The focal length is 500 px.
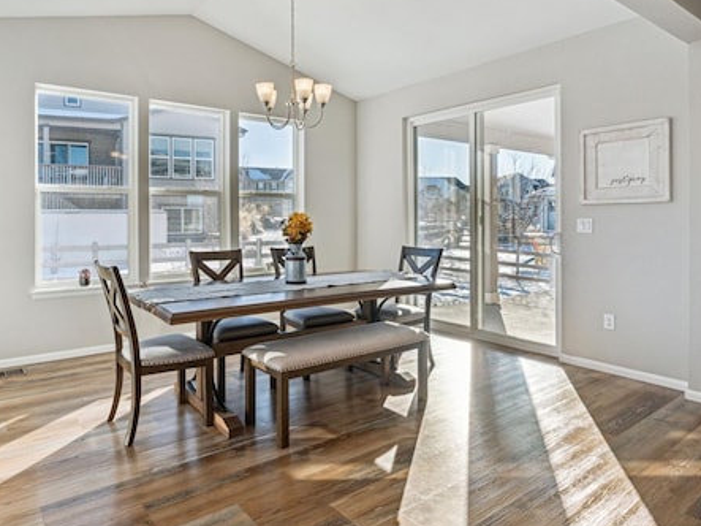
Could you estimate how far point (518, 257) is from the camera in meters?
4.70

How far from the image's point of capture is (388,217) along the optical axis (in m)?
5.69

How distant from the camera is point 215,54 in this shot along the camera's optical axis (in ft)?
15.4

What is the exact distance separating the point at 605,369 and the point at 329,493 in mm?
2757

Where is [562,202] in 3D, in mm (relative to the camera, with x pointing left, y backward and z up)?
(-1691, -4307, 505)

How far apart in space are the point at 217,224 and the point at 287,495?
3.18 metres

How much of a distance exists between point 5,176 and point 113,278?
1.95m

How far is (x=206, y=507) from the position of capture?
207cm

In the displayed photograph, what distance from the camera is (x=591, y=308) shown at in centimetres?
422

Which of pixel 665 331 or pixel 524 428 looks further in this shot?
pixel 665 331

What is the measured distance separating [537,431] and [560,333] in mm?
1618

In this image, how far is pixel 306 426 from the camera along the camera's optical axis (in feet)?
9.52

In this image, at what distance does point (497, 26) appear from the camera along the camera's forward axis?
13.4 feet

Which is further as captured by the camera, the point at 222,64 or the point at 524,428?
the point at 222,64

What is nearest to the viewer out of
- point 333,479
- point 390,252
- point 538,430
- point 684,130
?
point 333,479

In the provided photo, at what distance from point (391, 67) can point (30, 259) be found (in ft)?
12.3

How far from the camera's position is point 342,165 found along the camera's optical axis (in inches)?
230

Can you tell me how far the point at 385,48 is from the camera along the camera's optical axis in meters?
4.69

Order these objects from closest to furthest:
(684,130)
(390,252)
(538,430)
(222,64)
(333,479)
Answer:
(333,479) < (538,430) < (684,130) < (222,64) < (390,252)

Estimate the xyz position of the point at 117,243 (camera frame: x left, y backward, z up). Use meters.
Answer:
(2.07, -4.25, 0.18)

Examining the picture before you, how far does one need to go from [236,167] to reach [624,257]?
341cm

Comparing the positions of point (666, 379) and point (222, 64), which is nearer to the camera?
point (666, 379)

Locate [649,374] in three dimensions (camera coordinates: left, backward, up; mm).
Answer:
(-2100, -3932, -782)
